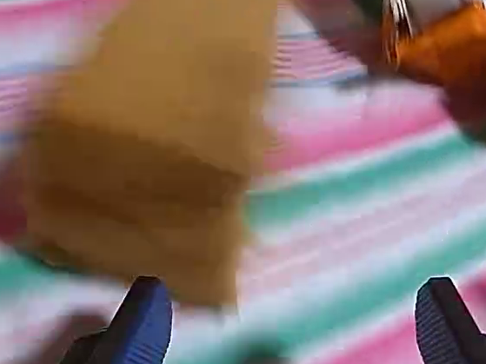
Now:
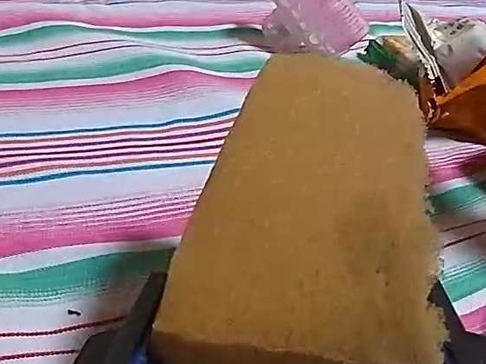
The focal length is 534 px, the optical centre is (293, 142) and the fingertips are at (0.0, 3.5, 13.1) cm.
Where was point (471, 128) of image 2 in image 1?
[436, 73]
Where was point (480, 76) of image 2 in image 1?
[454, 26]
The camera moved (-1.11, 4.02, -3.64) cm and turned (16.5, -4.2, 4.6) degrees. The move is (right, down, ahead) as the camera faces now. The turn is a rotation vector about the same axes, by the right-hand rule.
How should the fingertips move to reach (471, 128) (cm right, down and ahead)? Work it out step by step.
In image 1: (436, 73)
Lens distortion: small
Without the rotation = (436, 73) rotated by (-16.5, 4.2, -4.6) degrees = (479, 215)
Disparity in y = 215 − 128 = 87 px
Pixels from centre = 215 − 142 = 73 px
Depth = (focal length × move down − pixels from centre × move ahead) ÷ disparity = (534 × 4.02 − 73 × (-3.64)) ÷ 87 = (2146.68 − (-265.72)) ÷ 87 = 2412.4 ÷ 87 = 27.7 cm
Right of the camera ≈ 9.7 cm
Down from the camera ≈ -0.8 cm
From the fingertips = (right, down, depth) − fingertips = (9.7, -0.8, 27.7) − (0.0, 3.5, 13.1) = (9.7, -4.3, 14.6) cm
Would closing now pinch that exact spot? no
